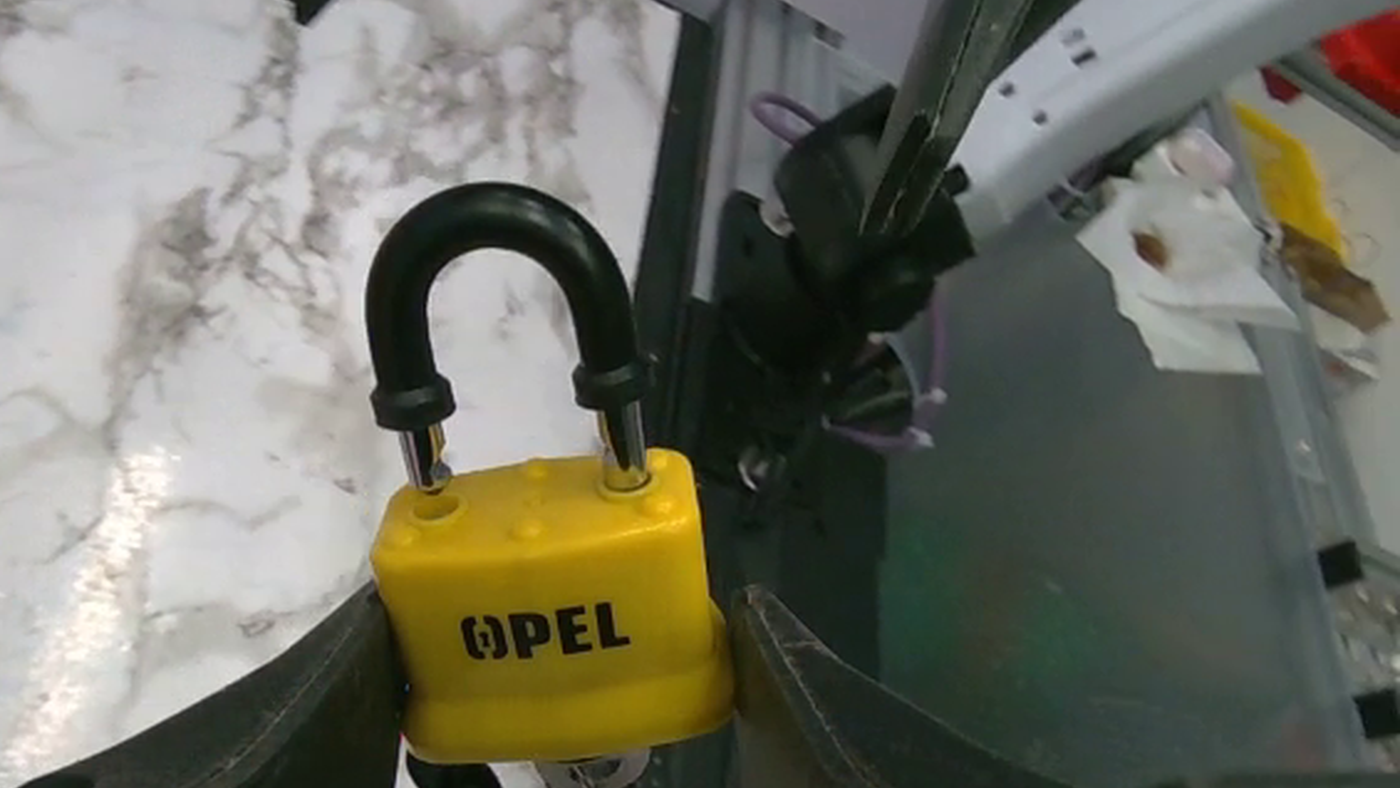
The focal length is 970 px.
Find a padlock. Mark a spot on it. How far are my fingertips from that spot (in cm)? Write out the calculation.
Where the fingertips would meet: pixel (572, 610), depth ≈ 14.9 cm
Padlock: pixel (553, 618), depth ≈ 12.6 cm
Ahead = object depth − fingertip depth = 12.6 − 14.9 = -2.3 cm
Right of the fingertips ≈ -0.1 cm
Down from the fingertips ≈ -0.2 cm
Total distance = √(ahead² + right² + down²) = √((-2.3)² + (-0.1)² + (-0.2)²) = 2.3 cm
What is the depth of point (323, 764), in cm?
10.3
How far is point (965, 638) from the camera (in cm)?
50.8
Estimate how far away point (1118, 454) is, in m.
0.640
